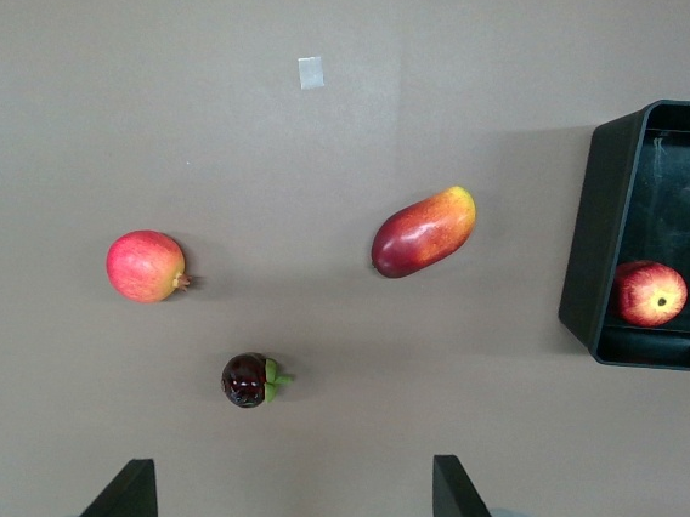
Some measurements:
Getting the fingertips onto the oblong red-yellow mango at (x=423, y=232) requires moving 11 cm to the right, 9 cm up and 31 cm forward.
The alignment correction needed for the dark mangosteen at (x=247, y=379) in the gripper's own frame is 8 cm to the left and 7 cm down.
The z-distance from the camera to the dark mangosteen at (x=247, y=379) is 52 cm.
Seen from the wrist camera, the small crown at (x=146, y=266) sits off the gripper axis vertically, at 6 cm up.
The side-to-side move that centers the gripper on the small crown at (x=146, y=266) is 17 cm to the left.
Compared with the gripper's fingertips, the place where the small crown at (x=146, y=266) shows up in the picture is higher.
